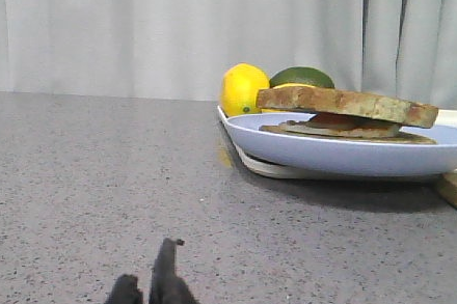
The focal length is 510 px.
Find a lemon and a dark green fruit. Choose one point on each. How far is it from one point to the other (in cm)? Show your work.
Lemon: pixel (245, 87), depth ≈ 62.6 cm
Dark green fruit: pixel (300, 77), depth ≈ 63.4 cm
Offset in the image plane ≈ 7.1 cm
Depth offset = 63.4 - 62.6 = 0.8 cm
Distance = sqrt(offset in the image plane^2 + depth offset^2) = sqrt(7.1^2 + 0.8^2) = 7.1 cm
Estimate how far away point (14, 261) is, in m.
0.311
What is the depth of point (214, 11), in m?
0.729
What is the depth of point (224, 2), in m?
0.724
